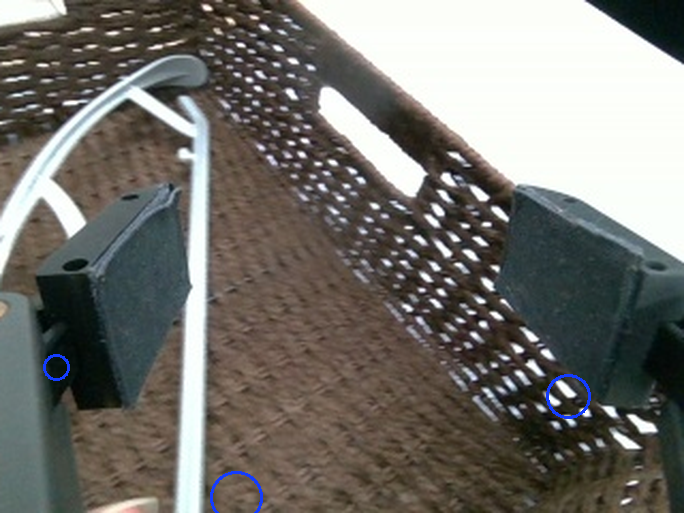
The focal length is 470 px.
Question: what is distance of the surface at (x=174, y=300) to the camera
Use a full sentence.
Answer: The surface at (x=174, y=300) sits 0.103 meters from the camera.

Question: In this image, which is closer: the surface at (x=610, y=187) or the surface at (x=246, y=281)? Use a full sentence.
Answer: Of the surface at (x=610, y=187) and the surface at (x=246, y=281), the shallower in depth is the surface at (x=246, y=281).

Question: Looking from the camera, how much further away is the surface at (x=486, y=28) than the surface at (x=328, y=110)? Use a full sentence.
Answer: How much farther the surface at (x=486, y=28) is than the surface at (x=328, y=110) from the camera: 0.261 meters.

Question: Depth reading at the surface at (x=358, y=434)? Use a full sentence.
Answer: The surface at (x=358, y=434) sits 0.237 meters from the camera.

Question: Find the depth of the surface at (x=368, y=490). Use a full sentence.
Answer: Along the camera's viewing axis, the surface at (x=368, y=490) is 0.222 meters out.

